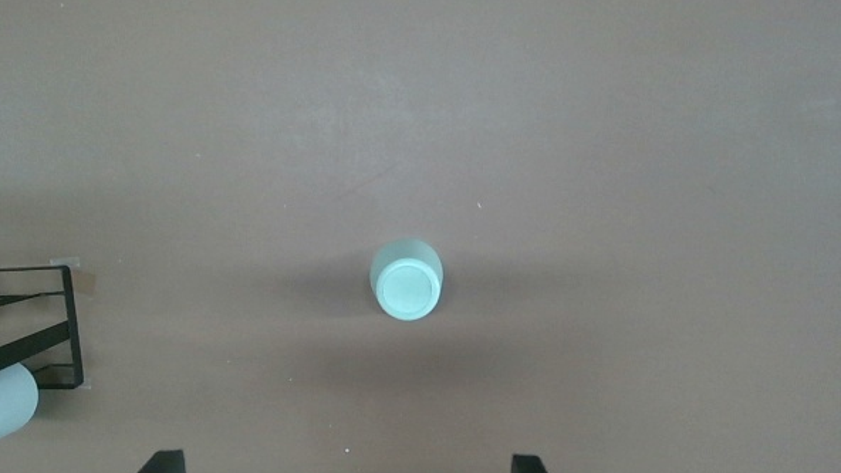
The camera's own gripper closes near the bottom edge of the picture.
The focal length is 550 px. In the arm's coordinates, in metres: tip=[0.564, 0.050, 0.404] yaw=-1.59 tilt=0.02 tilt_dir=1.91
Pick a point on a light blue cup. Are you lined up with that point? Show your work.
Light blue cup: at (407, 270)
Going straight down, the gripper lands at: (381, 288)
Gap right in the picture ≈ 0.023 m
Gap up in the picture ≈ 0.016 m
Picture right, in the arm's axes = (cos(yaw), sin(yaw)) = (cos(-1.59), sin(-1.59)) = (-0.019, -1.000)
Picture up, in the arm's axes = (-sin(yaw), cos(yaw)) = (1.000, -0.019)
Move = gap right × picture right + gap up × picture up = 0.023 × (-0.019, -1.000) + 0.016 × (1.000, -0.019) = (0.016, -0.023) m
Target = tip + move = (0.564, 0.050) + (0.016, -0.023) = (0.580, 0.027) m
Length of the move = √(0.016² + (-0.023)²) = 0.028 m
Lined up (within 0.02 m)? 0.028 ≥ 0.02, so no
